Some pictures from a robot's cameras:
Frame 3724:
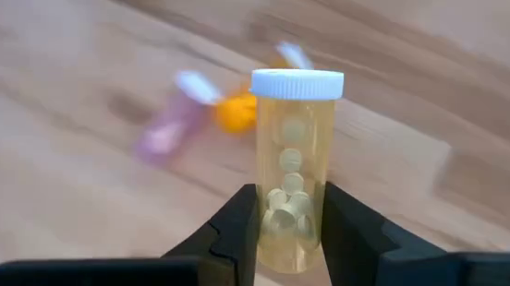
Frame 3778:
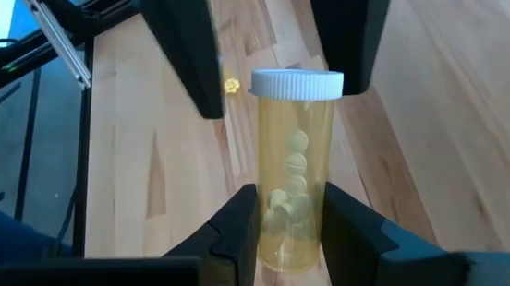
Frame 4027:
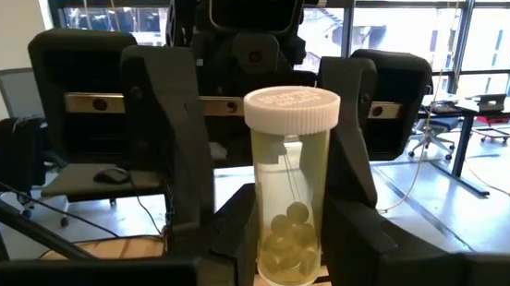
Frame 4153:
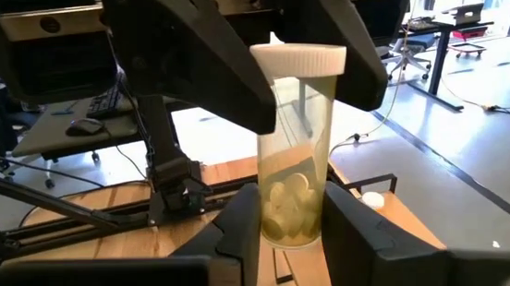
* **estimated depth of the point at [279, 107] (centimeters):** 8.3
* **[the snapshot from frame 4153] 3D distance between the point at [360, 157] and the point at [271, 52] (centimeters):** 232.7
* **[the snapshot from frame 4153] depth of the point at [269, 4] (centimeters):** 13.4
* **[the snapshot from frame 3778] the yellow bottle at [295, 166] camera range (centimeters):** 8.6
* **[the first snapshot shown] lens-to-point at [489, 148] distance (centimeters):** 17.2
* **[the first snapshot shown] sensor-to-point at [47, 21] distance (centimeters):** 21.9
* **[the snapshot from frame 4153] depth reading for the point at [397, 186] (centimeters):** 194.0
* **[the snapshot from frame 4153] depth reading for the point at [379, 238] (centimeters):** 6.5
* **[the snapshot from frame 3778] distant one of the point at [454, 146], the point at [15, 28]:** point at [15, 28]
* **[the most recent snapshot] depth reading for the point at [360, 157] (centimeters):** 225.8
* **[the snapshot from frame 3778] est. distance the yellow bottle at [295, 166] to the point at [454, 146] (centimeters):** 24.7
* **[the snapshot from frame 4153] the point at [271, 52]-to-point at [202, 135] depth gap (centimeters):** 267.7
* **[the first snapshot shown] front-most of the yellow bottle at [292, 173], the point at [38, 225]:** yellow bottle at [292, 173]
